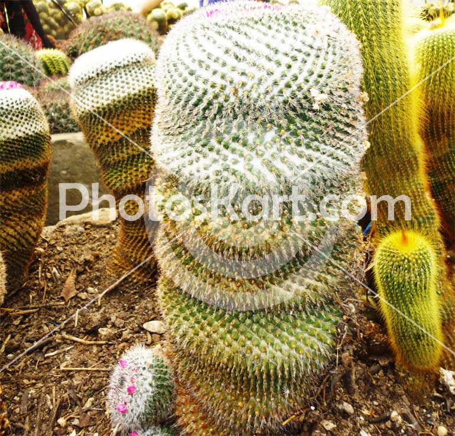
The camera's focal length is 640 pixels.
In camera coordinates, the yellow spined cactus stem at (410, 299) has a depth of sixty-two centimetres.
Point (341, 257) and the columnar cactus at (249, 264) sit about eight centimetres from each other.
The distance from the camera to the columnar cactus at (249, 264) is fifty centimetres.
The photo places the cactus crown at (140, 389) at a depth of fifty-seven centimetres.
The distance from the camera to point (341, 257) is fifty-two centimetres.
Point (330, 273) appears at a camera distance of fifty-one centimetres.
